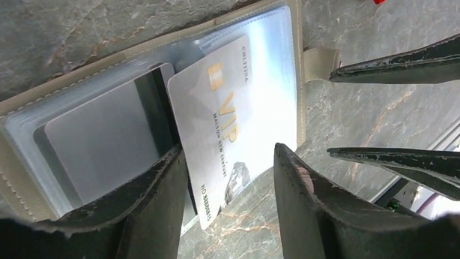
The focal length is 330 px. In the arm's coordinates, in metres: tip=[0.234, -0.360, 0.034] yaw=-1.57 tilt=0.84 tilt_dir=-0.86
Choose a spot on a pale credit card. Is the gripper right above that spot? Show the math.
Pale credit card: at (210, 87)
Spot straight below the gripper: (215, 144)
Error right in the picture ≈ -0.001 m
Error up in the picture ≈ 0.028 m
Picture right, in the arm's axes = (cos(yaw), sin(yaw)) = (cos(-1.57), sin(-1.57)) = (0.001, -1.000)
Picture up, in the arm's axes = (-sin(yaw), cos(yaw)) = (1.000, 0.001)
Move = error right · picture right + error up · picture up = -0.001 · (0.001, -1.000) + 0.028 · (1.000, 0.001) = (0.028, 0.001) m
New position = tip + move = (0.234, -0.360) + (0.028, 0.001) = (0.262, -0.359) m
Length of the move = √(0.028² + 0.001²) = 0.028 m
Lined up (within 0.02 m)? 0.028 ≥ 0.02, so no
